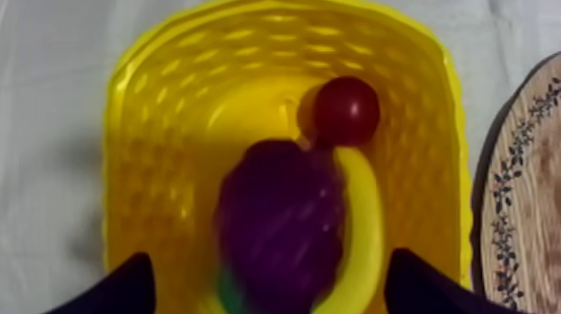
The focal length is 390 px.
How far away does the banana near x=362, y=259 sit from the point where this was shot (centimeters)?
25.9 cm

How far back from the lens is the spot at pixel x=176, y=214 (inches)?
10.5 in

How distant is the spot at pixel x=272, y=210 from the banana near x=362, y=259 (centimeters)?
8.8 cm

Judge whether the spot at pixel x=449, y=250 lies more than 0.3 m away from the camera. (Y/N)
N

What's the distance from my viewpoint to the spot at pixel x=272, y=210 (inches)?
8.3 in

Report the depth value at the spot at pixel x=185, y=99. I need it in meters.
0.270 m

